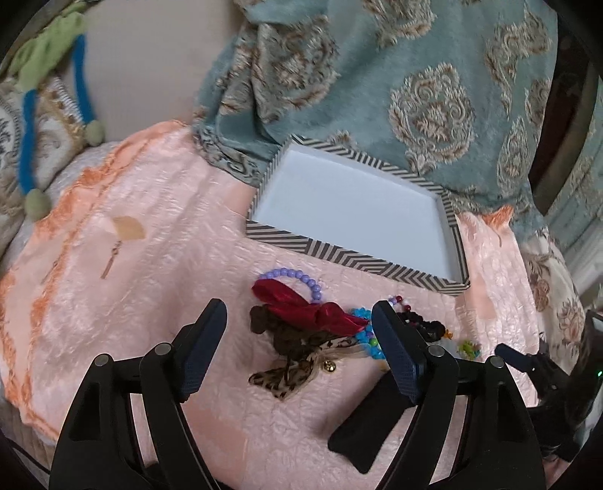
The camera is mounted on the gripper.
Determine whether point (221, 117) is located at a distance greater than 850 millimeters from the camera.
nope
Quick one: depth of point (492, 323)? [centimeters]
26.6 centimeters
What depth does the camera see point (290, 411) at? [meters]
0.173 meters
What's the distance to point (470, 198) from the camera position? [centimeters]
43.7 centimeters
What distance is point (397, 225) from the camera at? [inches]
14.0 inches
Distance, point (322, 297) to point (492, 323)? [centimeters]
29.8 centimeters
